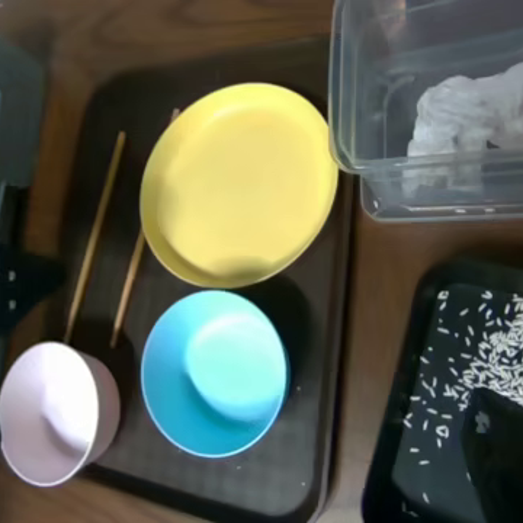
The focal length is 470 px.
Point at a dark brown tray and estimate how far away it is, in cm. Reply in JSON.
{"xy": [265, 485], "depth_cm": 35.5}
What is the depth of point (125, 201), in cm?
47.4
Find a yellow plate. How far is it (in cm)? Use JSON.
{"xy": [240, 183], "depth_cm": 41.6}
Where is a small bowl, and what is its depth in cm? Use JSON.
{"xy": [58, 394], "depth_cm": 45.8}
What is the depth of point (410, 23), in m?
0.305
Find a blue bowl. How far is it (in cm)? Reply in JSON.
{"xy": [214, 361], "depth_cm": 39.2}
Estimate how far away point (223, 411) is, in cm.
38.0
